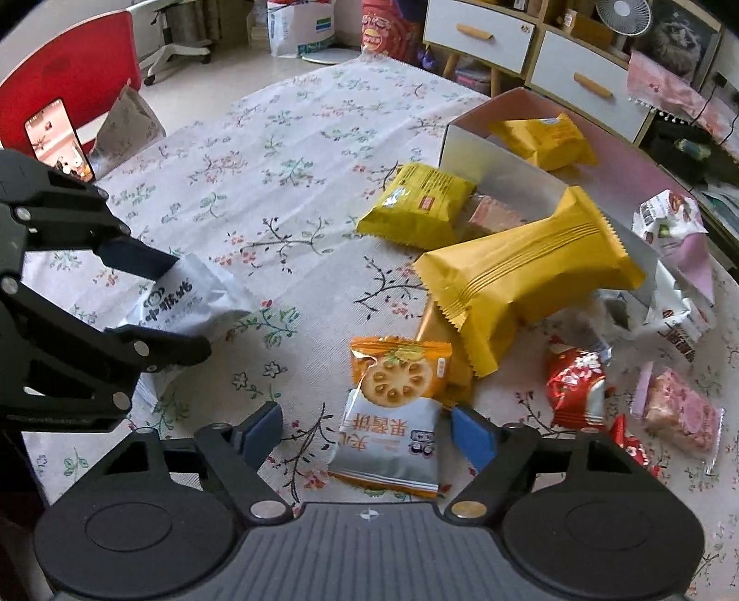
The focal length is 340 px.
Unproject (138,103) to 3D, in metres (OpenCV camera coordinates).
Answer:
(-0.338, -0.325, 0.331)

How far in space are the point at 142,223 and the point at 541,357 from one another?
11.83 inches

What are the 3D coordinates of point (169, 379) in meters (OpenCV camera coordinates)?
(-0.103, 0.027, 0.154)

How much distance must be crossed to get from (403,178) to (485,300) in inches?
4.74

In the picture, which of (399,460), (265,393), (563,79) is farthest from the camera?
(563,79)

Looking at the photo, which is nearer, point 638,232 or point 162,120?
point 638,232

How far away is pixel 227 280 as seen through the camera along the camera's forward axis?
16.7cm

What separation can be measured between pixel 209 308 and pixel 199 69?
190.7cm

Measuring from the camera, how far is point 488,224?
0.21 m

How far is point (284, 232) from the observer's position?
0.722ft

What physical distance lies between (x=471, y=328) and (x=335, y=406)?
0.255ft

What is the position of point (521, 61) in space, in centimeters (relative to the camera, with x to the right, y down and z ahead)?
(44.8, -78.8, 71.6)

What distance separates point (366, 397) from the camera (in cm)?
14.9

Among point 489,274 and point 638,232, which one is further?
point 638,232

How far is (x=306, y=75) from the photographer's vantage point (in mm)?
371

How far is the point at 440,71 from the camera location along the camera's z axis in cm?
97.3

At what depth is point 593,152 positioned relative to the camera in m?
0.29

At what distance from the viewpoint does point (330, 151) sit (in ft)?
0.89

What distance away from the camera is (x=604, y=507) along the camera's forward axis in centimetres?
4.8

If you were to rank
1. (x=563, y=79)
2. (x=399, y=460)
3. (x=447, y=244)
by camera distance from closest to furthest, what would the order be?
(x=399, y=460), (x=447, y=244), (x=563, y=79)

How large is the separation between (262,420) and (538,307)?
135mm

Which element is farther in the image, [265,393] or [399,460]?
[265,393]

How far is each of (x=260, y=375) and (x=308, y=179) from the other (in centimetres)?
16.4
